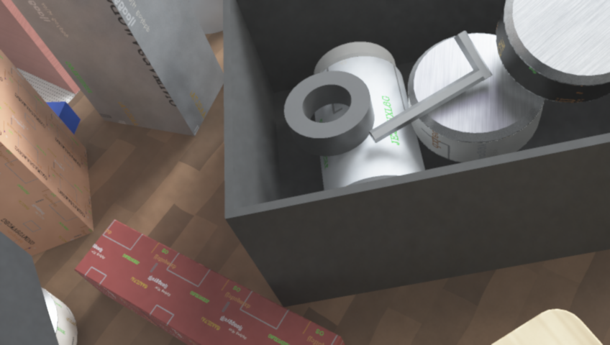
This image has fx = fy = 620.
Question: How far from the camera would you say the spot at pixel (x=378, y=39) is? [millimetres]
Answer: 494

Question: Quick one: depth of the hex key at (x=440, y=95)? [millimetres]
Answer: 383

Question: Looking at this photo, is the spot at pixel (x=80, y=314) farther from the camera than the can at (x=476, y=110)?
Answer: Yes.

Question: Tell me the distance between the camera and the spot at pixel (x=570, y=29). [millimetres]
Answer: 352

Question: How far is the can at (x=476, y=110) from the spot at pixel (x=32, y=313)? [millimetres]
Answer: 279

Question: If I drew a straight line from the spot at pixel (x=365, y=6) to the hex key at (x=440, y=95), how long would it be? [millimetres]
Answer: 120

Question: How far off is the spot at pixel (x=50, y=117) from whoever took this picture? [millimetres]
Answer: 499

